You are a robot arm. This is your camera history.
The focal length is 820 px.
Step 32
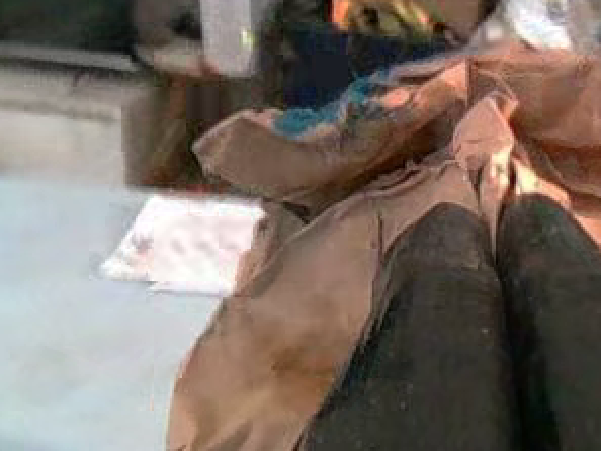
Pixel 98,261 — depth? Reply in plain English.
It's roughly 97.7 cm from the lens.
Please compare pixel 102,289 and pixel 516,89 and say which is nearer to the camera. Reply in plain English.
Closer: pixel 516,89
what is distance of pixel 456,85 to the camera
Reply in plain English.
It's about 12.4 cm away.
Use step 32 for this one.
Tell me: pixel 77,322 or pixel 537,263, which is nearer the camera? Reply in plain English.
Pixel 537,263, it seems.
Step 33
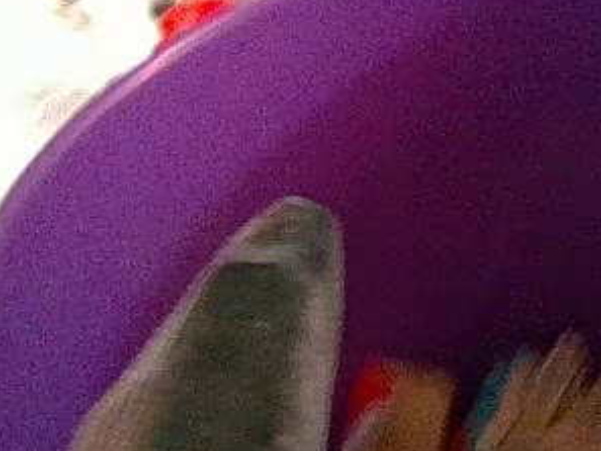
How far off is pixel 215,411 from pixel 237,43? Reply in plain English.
It's about 25.8 cm.
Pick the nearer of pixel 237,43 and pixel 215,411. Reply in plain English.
Pixel 215,411 is closest.
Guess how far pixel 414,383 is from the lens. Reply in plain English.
That's 42.6 cm.
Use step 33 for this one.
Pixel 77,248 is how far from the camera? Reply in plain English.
Around 28.7 cm.
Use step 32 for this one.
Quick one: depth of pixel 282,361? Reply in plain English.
I'd say 11.7 cm.
